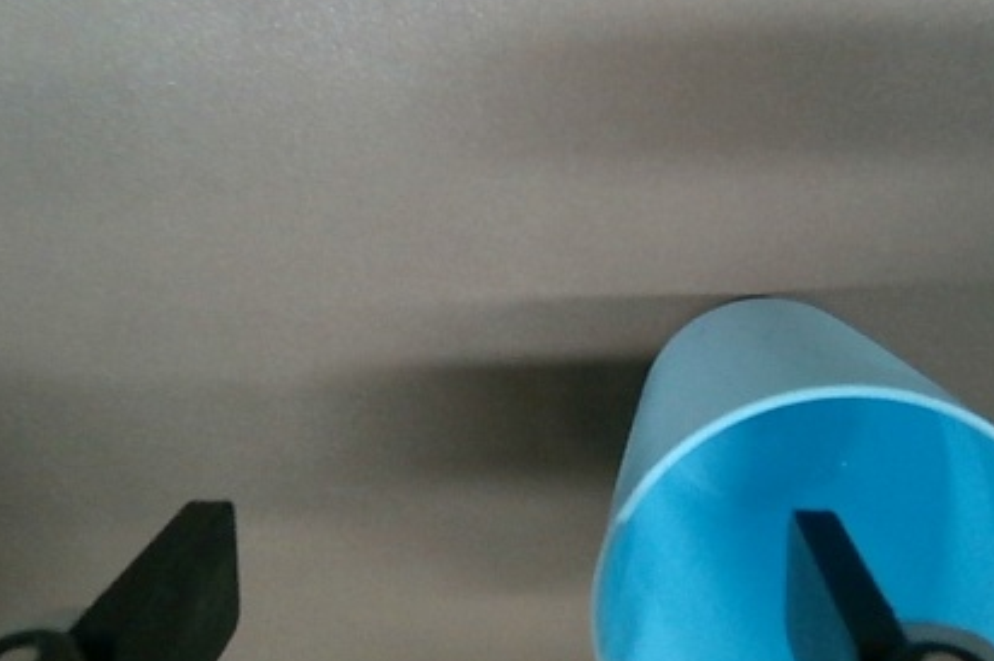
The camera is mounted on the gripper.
Distance from the claw tips to the blue cup is estimated at 5.3 cm.
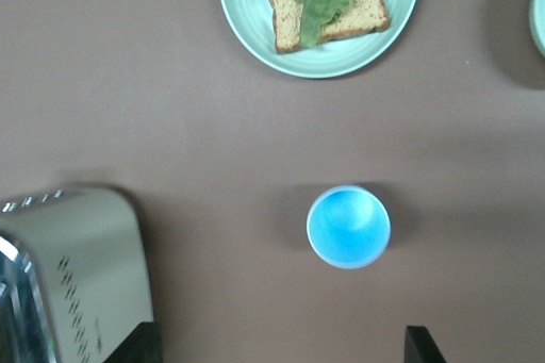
Distance from the claw tips to the blue cup seen at x=347, y=219 is estimated at 29.7 cm.
